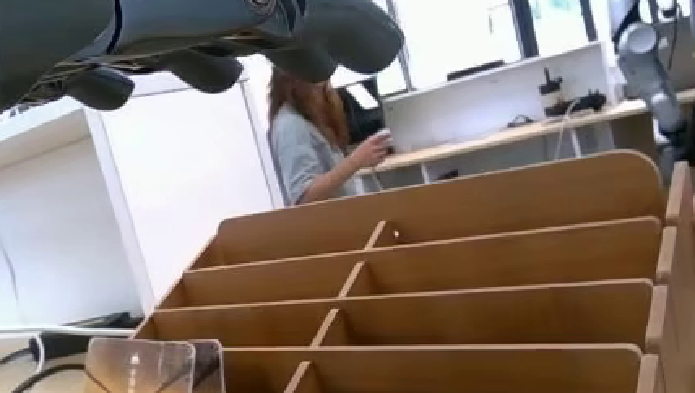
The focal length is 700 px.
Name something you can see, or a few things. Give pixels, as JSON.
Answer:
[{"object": "organizer", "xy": [497, 348]}]

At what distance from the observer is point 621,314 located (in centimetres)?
21.4

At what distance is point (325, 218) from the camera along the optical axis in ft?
1.01

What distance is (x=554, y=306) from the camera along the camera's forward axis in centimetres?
22.3

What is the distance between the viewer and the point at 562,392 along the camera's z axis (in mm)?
203

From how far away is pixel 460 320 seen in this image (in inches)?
9.36

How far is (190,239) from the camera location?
58.0 centimetres

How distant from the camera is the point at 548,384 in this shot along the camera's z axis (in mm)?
204

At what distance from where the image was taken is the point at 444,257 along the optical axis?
259 millimetres
